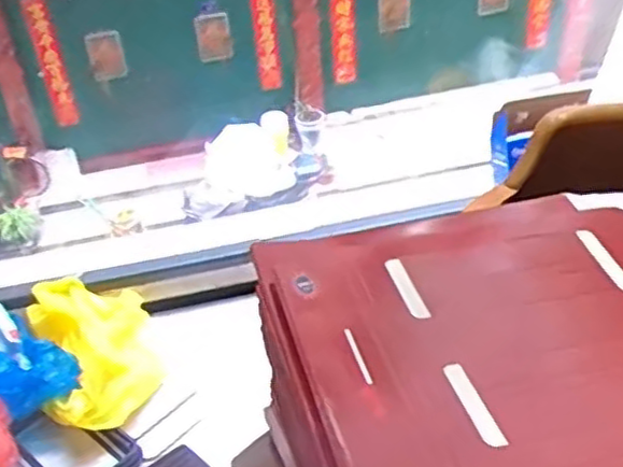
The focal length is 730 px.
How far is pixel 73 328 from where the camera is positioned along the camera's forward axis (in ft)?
5.167

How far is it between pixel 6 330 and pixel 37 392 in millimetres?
190

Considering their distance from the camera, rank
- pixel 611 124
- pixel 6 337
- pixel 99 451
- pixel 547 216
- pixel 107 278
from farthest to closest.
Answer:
pixel 107 278 → pixel 6 337 → pixel 99 451 → pixel 611 124 → pixel 547 216

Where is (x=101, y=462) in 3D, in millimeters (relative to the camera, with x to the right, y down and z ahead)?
(-409, 446, 1413)

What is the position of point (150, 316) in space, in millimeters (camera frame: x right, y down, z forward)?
(-368, 190, 1657)

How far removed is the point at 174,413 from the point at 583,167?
94.8 cm

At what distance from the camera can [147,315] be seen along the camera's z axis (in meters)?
1.660

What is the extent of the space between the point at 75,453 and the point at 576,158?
42.05 inches

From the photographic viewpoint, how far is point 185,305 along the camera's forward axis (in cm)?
172.5

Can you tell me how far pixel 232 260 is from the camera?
5.608 ft

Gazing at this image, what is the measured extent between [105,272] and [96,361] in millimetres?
265

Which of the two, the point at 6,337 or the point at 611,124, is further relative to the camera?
the point at 6,337

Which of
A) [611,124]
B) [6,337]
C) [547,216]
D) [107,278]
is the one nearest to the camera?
[547,216]

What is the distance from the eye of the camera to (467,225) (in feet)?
1.737

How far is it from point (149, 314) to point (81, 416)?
12.78 inches

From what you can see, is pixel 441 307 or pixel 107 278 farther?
pixel 107 278

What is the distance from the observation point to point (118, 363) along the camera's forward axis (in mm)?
1536

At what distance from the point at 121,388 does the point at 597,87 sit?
3.918 feet

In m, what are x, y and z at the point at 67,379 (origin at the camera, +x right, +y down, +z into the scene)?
(-0.496, 0.296, 1.469)

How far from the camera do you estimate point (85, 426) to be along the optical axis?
1.404 metres

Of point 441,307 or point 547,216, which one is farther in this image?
point 547,216

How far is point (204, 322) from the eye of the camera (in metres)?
1.655

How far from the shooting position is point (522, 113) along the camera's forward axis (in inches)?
66.03
